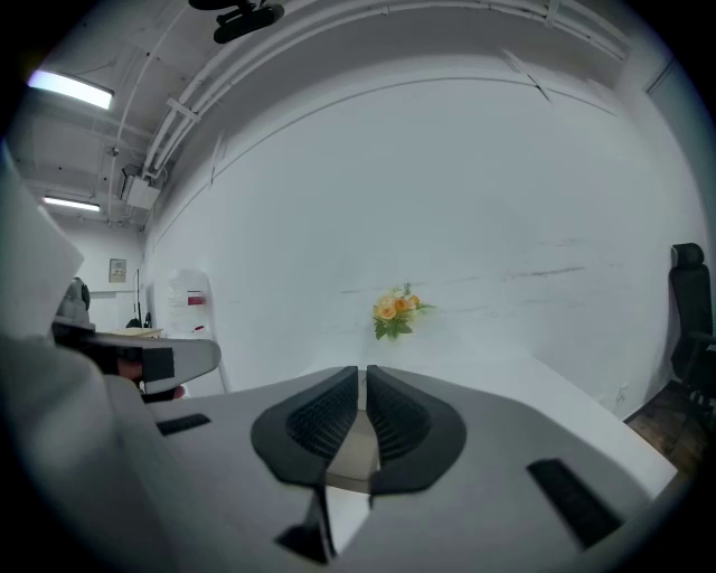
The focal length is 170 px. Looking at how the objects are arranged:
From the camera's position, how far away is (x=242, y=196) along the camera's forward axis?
88.4cm

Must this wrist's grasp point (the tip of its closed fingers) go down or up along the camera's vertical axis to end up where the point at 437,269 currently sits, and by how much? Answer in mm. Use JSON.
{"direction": "up", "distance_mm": 110}

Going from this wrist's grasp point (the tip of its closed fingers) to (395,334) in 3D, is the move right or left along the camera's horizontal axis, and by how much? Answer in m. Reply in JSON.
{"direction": "right", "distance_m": 0.099}

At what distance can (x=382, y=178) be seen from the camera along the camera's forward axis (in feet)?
2.005

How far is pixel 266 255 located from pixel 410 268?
0.691 m

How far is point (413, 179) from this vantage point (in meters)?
0.574

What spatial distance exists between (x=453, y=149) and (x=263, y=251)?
98.9 cm

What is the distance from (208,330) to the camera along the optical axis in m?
0.995

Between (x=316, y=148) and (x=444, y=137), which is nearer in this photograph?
(x=444, y=137)

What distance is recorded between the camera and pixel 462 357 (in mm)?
522

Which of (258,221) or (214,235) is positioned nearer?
(258,221)

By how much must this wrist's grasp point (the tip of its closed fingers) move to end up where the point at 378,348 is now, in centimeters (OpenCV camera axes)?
(6.9, 18.3, 50.8)

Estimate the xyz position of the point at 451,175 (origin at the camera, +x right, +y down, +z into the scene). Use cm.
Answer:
(33.6, -41.7, 53.0)

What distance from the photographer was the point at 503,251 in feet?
1.576

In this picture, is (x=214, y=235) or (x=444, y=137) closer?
(x=444, y=137)

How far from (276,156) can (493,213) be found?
113.9 cm

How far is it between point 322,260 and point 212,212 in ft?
3.835

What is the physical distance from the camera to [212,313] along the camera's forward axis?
38.88 inches

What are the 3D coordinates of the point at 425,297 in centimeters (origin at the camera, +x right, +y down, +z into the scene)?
(21.9, 3.9, 56.5)

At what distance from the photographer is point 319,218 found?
2.282ft

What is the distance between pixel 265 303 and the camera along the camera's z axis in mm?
792

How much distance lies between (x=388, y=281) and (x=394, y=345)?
23.4 centimetres

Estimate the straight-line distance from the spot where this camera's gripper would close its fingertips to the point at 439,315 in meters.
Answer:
0.523

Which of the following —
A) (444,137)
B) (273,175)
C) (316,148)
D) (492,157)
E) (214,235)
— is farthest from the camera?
(214,235)

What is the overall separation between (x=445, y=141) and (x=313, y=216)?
64.8 cm

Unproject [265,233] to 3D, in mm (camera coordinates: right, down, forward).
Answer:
(-503, -275, 799)

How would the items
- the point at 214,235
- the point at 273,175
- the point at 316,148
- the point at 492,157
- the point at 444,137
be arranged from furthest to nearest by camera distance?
1. the point at 214,235
2. the point at 273,175
3. the point at 316,148
4. the point at 444,137
5. the point at 492,157
